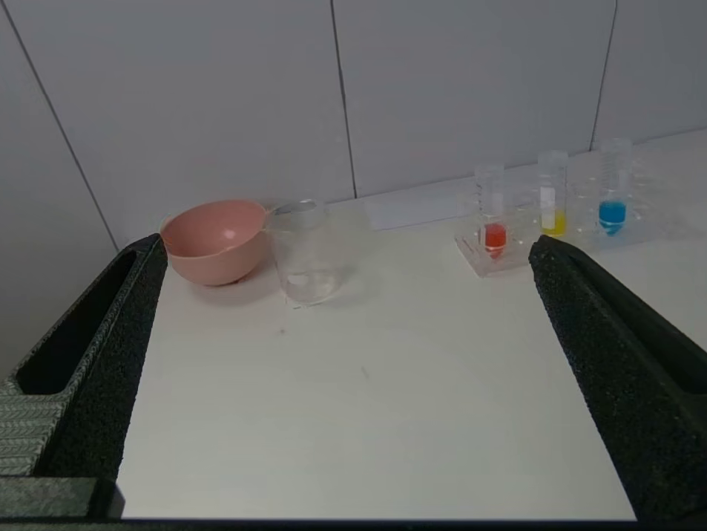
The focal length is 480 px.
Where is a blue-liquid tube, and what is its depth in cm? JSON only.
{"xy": [616, 146], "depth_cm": 53.3}
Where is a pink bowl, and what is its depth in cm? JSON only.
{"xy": [214, 235], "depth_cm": 68.8}
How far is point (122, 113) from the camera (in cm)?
66.2
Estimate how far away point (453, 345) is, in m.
0.489
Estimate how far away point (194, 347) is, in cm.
55.0
